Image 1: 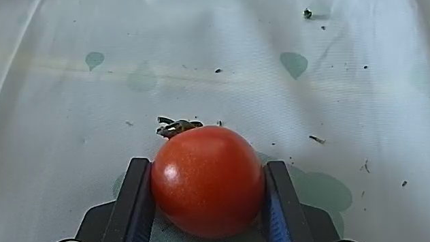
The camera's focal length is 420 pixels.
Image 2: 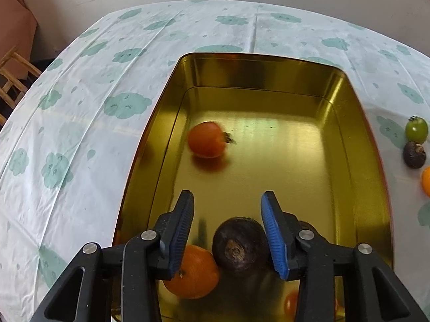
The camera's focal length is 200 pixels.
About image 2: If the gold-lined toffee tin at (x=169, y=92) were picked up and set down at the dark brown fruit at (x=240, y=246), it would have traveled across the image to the right.
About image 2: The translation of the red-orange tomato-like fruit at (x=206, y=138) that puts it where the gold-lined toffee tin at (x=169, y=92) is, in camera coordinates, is 3 cm to the left, 4 cm up and 0 cm forward.
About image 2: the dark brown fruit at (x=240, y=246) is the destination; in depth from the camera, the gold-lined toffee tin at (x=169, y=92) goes closer
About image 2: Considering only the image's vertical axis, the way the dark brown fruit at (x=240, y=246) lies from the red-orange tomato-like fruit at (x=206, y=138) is down.
